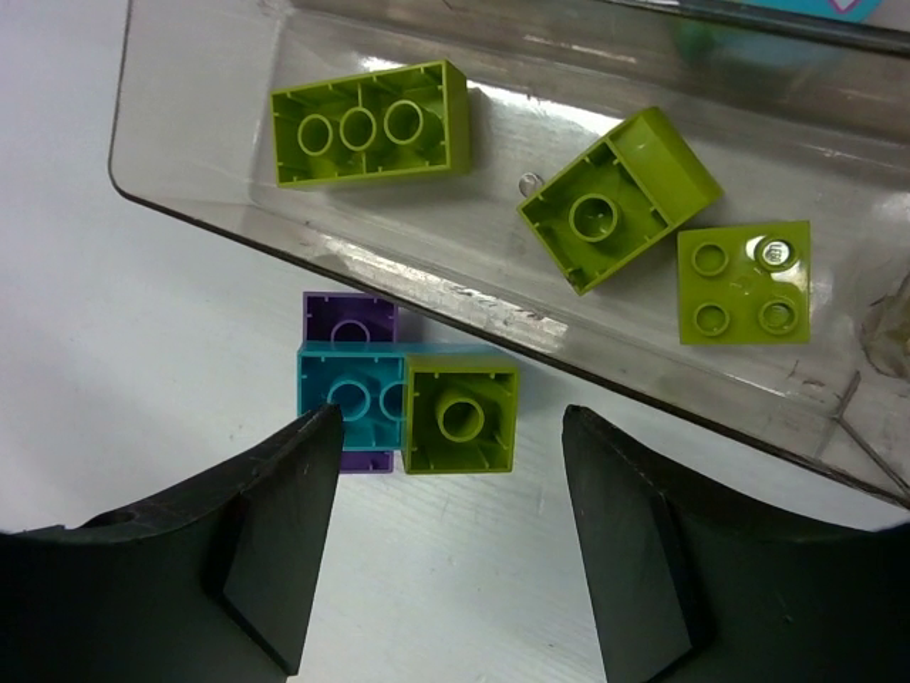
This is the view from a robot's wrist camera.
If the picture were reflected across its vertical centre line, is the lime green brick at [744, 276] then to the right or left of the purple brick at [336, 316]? Left
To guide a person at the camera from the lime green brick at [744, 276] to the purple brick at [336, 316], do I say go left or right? Left
